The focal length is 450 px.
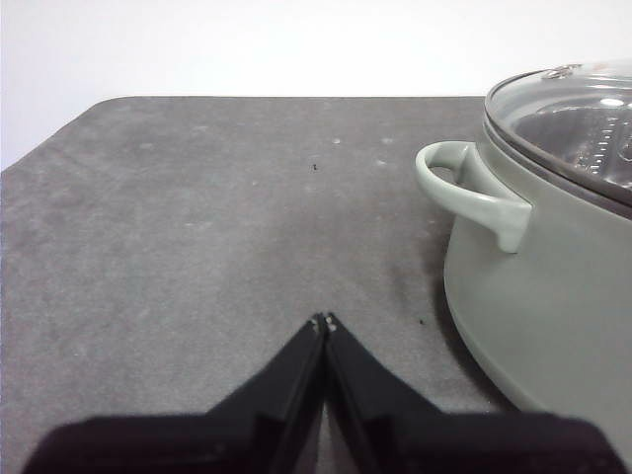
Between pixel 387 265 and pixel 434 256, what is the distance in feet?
0.136

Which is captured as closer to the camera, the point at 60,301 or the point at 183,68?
the point at 60,301

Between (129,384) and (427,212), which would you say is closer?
(129,384)

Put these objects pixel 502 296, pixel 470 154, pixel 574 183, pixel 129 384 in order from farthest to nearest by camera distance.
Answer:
pixel 129 384 > pixel 470 154 > pixel 502 296 > pixel 574 183

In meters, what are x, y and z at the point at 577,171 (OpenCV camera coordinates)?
(0.095, -0.025, 0.169)

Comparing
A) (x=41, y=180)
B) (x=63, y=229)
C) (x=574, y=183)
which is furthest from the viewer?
(x=41, y=180)

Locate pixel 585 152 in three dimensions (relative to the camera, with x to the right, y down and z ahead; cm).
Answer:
(17.4, -5.7, 29.9)

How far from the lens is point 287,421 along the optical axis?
0.253 ft

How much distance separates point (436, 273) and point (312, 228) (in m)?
0.117

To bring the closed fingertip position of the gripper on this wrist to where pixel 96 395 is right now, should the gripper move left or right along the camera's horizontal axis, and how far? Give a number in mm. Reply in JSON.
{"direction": "left", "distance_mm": 128}

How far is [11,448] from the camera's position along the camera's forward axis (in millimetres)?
226

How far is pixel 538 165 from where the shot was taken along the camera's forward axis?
18.4 centimetres

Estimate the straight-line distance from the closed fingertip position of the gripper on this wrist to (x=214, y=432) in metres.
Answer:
0.079

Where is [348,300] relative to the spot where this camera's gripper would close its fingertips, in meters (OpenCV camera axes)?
(0.018, 0.019, 0.190)

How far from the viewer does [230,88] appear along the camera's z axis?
2.460 ft

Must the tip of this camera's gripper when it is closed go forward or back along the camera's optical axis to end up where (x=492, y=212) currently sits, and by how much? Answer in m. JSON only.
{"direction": "forward", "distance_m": 0.058}

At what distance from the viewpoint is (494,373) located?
0.232 meters

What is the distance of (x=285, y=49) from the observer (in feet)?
2.363

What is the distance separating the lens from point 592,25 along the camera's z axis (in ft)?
2.308

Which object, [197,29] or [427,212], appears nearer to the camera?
[427,212]

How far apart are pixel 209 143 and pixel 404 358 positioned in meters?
0.405

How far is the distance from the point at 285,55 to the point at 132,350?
22.73 inches

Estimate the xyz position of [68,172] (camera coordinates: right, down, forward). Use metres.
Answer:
(-0.283, -0.073, 0.501)

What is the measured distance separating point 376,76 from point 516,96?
50.8 cm

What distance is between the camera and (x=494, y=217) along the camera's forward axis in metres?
0.191

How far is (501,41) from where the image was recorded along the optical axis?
2.358 ft

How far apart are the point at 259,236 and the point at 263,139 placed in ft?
0.767
